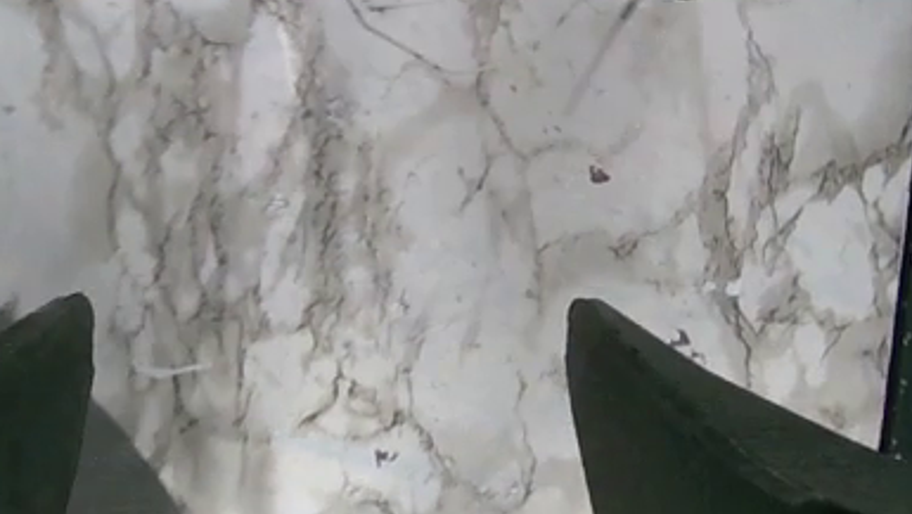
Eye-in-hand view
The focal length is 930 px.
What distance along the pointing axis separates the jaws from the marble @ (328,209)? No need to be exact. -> 7 in
